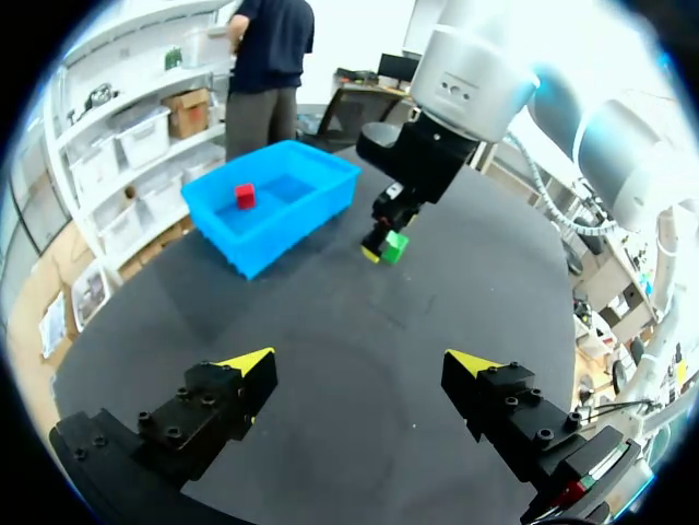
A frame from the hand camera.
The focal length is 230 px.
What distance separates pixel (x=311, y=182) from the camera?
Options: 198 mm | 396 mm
396 mm

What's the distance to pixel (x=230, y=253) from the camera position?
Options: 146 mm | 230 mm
230 mm

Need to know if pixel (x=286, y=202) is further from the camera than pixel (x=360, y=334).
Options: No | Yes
Yes

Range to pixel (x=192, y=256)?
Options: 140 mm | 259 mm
259 mm

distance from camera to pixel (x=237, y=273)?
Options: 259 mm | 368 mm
259 mm

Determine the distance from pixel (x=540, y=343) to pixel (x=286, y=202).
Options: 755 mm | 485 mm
485 mm

